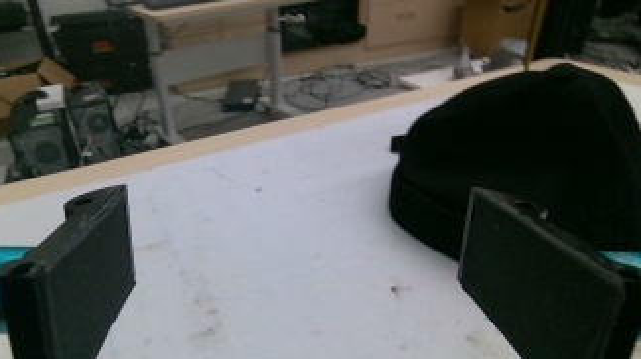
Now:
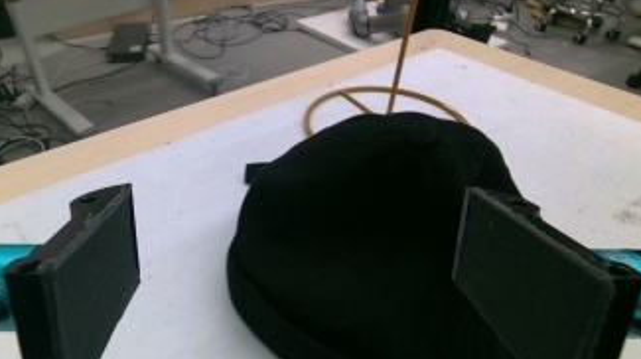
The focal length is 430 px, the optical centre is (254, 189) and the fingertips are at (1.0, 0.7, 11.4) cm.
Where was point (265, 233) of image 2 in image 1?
[423, 161]
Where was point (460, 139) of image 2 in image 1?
[594, 76]
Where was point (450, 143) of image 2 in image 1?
[586, 76]
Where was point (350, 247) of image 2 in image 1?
[499, 163]
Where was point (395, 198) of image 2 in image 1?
[539, 119]
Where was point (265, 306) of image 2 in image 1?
[428, 202]
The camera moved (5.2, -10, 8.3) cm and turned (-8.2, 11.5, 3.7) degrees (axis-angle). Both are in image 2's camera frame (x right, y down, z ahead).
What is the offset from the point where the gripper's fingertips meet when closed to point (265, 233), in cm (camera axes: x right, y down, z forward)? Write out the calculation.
Same point in image 1: (423, 161)
Lens distortion: small
Corrected for the turn = (423, 161) rotated by (8.2, -11.5, -3.7) degrees = (328, 94)
Parallax in y = 94 - 233 = -139 px
Pixels from centre = 94 - 189 = -95 px
Depth = (focal length * move down - pixels from centre * move ahead) / parallax = (430 * (-10) - (-95) * 8.3) / (-139) = (-4300 - (-788.5)) / (-139) = -3511.5 / (-139) = 25.3 cm
Right of the camera = (x - centre x) * depth / focal length = (265 - 254) * 25.3 / 430 = 0.6 cm
Down from the camera = (y - centre y) * depth / focal length = (233 - 189) * 25.3 / 430 = 2.6 cm
Offset = (right, down, depth) - fingertips = (0.6, 2.6, 25.3) - (1.0, 0.7, 11.4) = (-0.4, 1.9, 13.9) cm
Between the fingers? no
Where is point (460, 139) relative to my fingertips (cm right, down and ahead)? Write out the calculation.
Same point in image 1: (594, 76)
Lens distortion: small
Corrected for the turn = (594, 76) rotated by (8.2, -11.5, -3.7) degrees = (475, 8)
Parallax in y = 8 - 139 = -131 px
Pixels from centre = 8 - 189 = -181 px
Depth = (focal length * move down - pixels from centre * move ahead) / parallax = (430 * (-10) - (-181) * 8.3) / (-131) = (-4300 - (-1502.3)) / (-131) = -2797.7 / (-131) = 21.4 cm
Right of the camera = (x - centre x) * depth / focal length = (460 - 254) * 21.4 / 430 = 10.3 cm
Down from the camera = (y - centre y) * depth / focal length = (139 - 189) * 21.4 / 430 = -2.5 cm
Offset = (right, down, depth) - fingertips = (10.3, -2.5, 21.4) - (1.0, 0.7, 11.4) = (9.3, -3.2, 10.0) cm
Between the fingers? no
